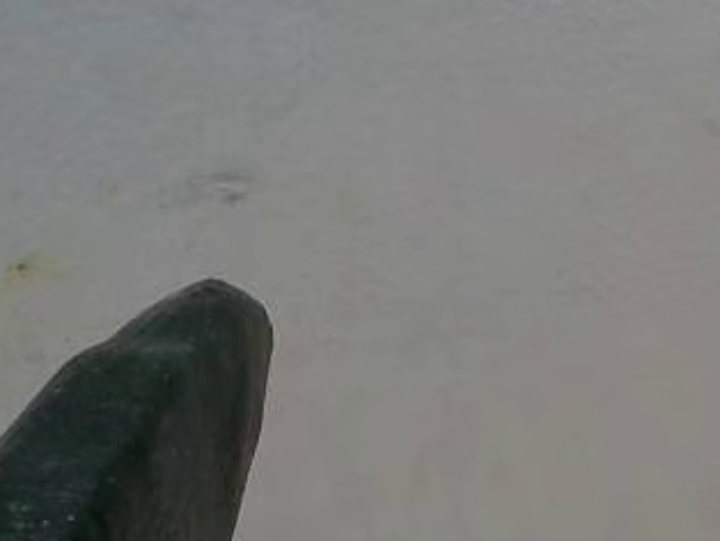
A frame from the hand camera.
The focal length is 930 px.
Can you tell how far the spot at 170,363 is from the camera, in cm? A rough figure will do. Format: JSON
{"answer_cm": 8}
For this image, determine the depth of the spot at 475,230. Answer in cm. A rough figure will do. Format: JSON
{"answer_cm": 36}
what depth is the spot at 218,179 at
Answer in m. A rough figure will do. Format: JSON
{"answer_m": 0.33}
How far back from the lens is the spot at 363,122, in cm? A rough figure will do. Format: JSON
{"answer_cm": 33}
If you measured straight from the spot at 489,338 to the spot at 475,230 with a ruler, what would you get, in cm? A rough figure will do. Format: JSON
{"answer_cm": 6}
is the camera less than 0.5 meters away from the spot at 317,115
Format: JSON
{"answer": true}
